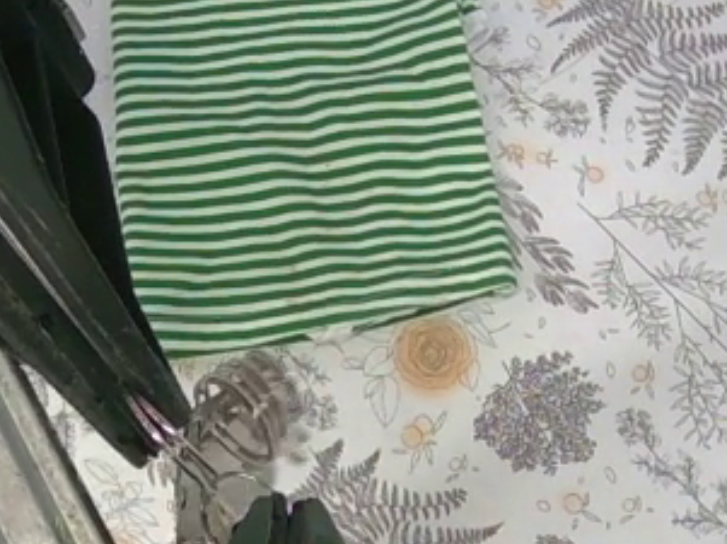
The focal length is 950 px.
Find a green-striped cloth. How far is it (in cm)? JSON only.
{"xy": [305, 184], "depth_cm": 48.6}
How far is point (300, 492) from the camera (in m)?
0.46
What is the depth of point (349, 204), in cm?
48.2
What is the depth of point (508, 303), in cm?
47.0
